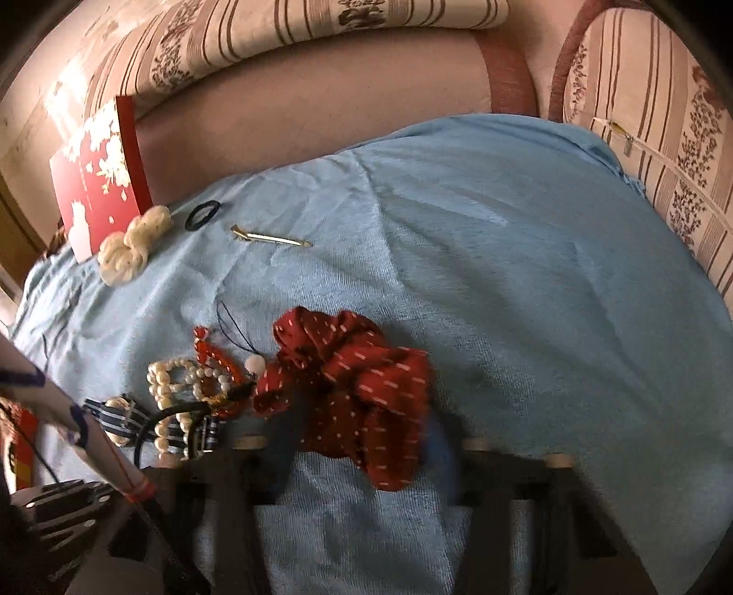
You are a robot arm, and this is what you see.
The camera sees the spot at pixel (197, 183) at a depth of 37 centimetres.
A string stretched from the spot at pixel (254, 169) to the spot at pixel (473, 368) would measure 41 centimetres.
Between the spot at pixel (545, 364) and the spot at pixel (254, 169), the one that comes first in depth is the spot at pixel (545, 364).
